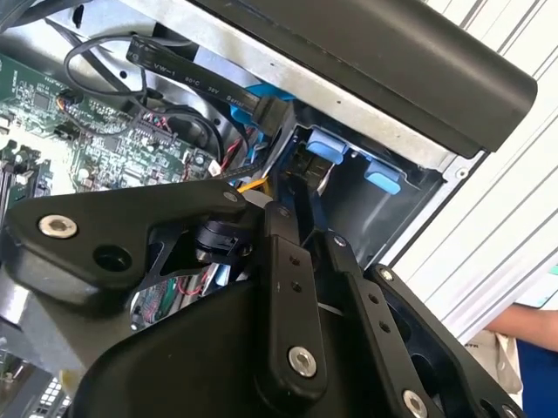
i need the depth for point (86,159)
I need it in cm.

29.7

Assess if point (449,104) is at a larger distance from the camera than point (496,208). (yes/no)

No.

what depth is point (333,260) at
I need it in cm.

10.9

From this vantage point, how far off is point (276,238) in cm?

10.0

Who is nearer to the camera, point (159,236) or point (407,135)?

point (159,236)

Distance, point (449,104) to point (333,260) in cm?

7.7

